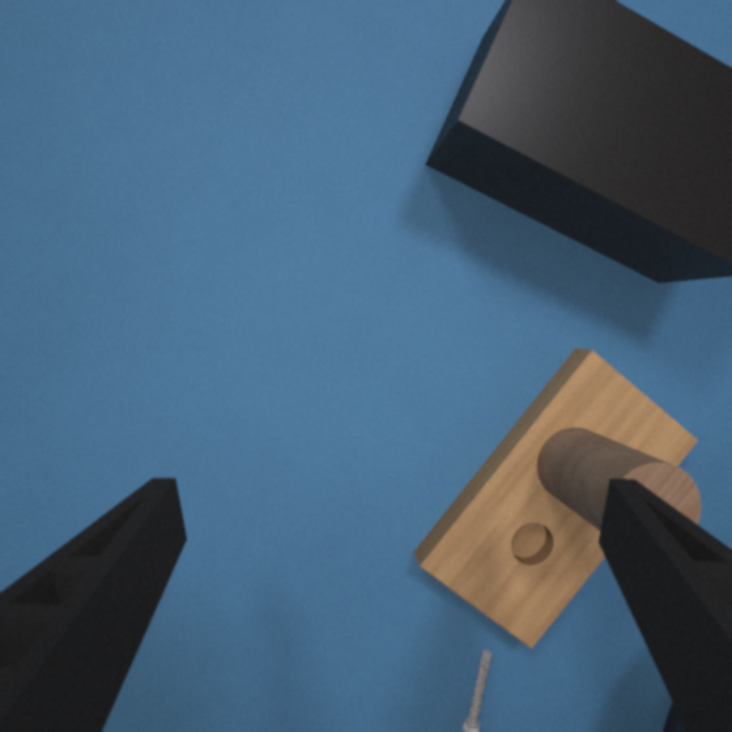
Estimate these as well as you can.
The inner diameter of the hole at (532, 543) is 13 mm.
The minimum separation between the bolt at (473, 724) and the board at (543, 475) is 11 mm.
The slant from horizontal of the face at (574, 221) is 90 deg.
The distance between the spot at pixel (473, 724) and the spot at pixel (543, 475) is 87 mm.
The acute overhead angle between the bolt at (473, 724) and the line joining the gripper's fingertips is 79 deg.
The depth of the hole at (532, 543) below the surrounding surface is 5 mm.
